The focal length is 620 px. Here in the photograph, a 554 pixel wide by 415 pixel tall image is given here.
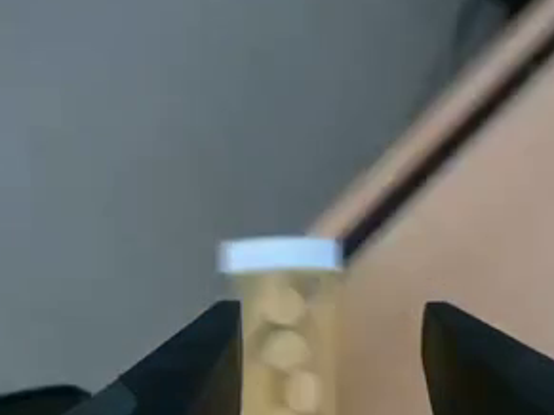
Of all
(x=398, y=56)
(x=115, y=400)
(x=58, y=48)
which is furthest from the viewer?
(x=58, y=48)

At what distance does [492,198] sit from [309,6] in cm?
86.7

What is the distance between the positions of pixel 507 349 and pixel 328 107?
2.841 feet

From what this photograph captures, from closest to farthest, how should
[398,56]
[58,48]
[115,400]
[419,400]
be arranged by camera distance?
[115,400], [419,400], [398,56], [58,48]

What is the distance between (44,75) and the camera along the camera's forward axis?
3.363ft

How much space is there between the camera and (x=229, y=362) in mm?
86

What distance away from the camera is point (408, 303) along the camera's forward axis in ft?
0.482

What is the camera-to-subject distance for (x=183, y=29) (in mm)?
992

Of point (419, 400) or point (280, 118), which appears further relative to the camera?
point (280, 118)

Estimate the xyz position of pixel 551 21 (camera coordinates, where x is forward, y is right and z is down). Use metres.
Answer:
(0.163, 0.072, -0.049)

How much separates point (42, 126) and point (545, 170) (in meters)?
0.980

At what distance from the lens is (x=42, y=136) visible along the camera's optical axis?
3.308ft

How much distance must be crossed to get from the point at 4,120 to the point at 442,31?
2.339 feet

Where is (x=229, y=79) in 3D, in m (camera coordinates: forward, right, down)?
(0.966, -0.074, -0.199)

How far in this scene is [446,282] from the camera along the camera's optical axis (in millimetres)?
146

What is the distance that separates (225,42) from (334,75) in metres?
0.180

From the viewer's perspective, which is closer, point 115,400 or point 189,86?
point 115,400

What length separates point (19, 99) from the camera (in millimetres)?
1026

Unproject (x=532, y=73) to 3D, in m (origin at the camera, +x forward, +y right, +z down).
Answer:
(0.157, 0.065, -0.034)

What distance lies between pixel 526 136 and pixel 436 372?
0.074 metres

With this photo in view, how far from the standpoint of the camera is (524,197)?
147 mm

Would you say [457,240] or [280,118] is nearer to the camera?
[457,240]

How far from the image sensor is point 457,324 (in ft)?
0.306
